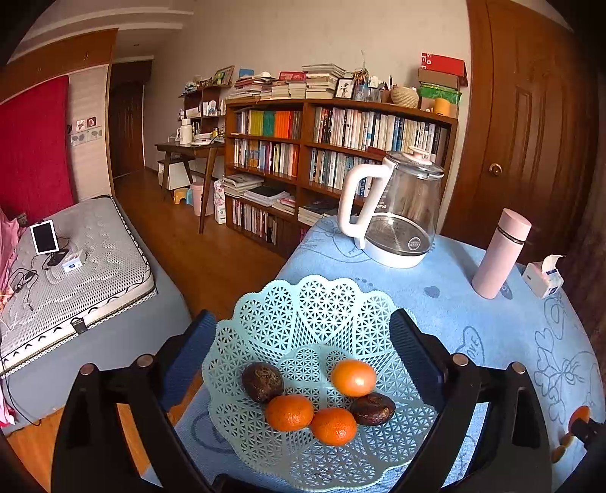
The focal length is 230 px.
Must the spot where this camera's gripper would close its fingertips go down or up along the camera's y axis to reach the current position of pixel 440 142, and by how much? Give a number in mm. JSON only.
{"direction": "up", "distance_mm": 524}

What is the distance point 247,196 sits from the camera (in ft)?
5.727

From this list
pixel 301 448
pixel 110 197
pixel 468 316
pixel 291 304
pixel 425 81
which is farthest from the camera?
pixel 110 197

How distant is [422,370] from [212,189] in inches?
89.94

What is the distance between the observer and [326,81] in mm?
1006

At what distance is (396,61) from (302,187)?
999 mm

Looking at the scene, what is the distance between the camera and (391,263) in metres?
0.382

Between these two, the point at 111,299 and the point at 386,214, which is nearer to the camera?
the point at 386,214

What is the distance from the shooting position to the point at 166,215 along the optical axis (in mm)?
2209

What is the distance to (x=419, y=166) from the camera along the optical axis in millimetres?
315

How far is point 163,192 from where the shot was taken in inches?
101.59

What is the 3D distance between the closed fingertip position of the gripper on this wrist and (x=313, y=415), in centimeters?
10.3

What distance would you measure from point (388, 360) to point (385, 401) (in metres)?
0.058

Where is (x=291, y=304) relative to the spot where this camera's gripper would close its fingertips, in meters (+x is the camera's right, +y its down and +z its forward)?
(-0.009, 0.026, 0.118)

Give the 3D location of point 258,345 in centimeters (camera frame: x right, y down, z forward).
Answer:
(-4.2, 9.7, 21.6)

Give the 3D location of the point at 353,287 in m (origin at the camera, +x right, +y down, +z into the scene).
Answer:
(0.059, 0.044, 0.256)

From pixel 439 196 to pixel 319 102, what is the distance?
3.361ft

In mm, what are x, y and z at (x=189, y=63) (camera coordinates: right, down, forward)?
(-1509, -2493, 2135)

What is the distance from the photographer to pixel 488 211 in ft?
3.019

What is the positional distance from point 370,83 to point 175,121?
308.5 cm

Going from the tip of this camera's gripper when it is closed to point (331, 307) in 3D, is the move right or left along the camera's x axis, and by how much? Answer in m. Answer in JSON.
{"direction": "right", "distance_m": 0.035}

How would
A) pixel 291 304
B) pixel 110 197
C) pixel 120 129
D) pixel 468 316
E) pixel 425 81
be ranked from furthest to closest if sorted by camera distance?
pixel 120 129 > pixel 110 197 > pixel 425 81 > pixel 468 316 > pixel 291 304

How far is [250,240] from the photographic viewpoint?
1.927 m

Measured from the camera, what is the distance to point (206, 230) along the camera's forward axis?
6.567 feet

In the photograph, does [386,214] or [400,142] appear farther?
[400,142]

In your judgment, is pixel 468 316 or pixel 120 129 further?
pixel 120 129

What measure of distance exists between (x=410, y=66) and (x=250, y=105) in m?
1.141
